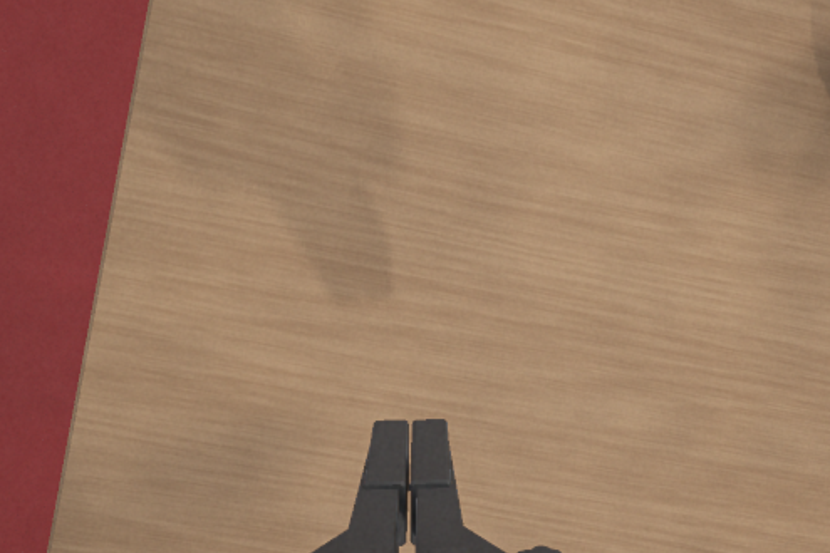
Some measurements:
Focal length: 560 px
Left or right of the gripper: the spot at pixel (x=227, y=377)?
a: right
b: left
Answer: b
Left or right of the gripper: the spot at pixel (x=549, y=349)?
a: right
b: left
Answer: a
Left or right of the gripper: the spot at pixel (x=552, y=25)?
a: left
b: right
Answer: b
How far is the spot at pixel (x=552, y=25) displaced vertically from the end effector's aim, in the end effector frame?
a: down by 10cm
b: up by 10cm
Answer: b
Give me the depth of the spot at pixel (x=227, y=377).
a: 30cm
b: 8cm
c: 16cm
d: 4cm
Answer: c
